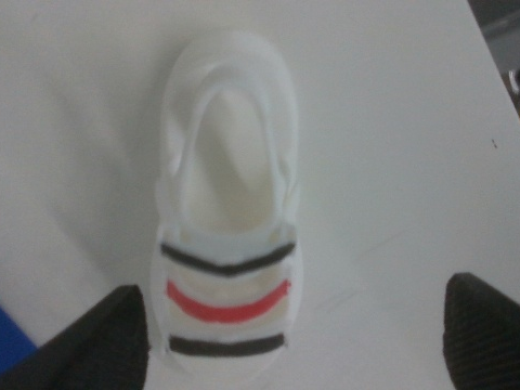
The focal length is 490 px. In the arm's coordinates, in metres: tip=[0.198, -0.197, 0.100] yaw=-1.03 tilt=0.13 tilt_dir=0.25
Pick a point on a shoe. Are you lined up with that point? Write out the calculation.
Shoe: at (226, 206)
Spot straight below the gripper: (288, 249)
Offset right in the picture ≈ -0.022 m
Offset up in the picture ≈ 0.012 m
Picture right, in the arm's axes = (cos(yaw), sin(yaw)) = (cos(-1.03), sin(-1.03)) = (0.515, -0.857)
Picture up, in the arm's axes = (-sin(yaw), cos(yaw)) = (0.857, 0.515)
Move = offset right × picture right + offset up × picture up = -0.022 × (0.515, -0.857) + 0.012 × (0.857, 0.515) = (-0.001, 0.025) m
Goal = tip + move = (0.198, -0.197) + (-0.001, 0.025) = (0.197, -0.172) m
Distance to move = √((-0.001)² + 0.025²) = 0.025 m
Lined up (within 0.02 m)? 0.025 ≥ 0.02, so no
